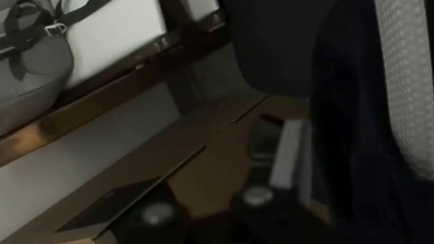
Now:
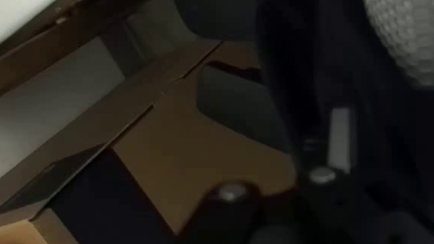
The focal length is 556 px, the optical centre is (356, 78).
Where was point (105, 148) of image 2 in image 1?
[161, 181]
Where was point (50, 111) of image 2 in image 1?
[113, 141]
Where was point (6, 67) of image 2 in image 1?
[91, 104]
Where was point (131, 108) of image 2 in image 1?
[185, 146]
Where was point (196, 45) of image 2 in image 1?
[247, 92]
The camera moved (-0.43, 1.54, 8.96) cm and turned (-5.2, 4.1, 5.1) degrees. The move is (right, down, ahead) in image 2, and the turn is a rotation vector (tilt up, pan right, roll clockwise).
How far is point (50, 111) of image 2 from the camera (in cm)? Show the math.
Match in image 1: (113, 141)
Lens distortion: small
Without the rotation = (113, 141) rotated by (5.2, -4.1, -5.1) degrees = (71, 115)
Parallax in x = 71 - 50 = 21 px
Pixels from centre = 71 - 356 = -285 px
Depth = (focal length · move right - pixels from centre · move ahead) / parallax = (556 · (-0.43) - (-285) · 8.96) / 21 = (-239.08 - (-2553.6)) / 21 = 2314.52 / 21 = 110.2 cm
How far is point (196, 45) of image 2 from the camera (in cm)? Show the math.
Match in image 1: (247, 92)
Lens distortion: small
Without the rotation = (247, 92) rotated by (5.2, -4.1, -5.1) degrees = (204, 53)
Parallax in x = 204 - 196 = 8 px, too small to triangulate
Depth by eye ≈ 121.7 cm
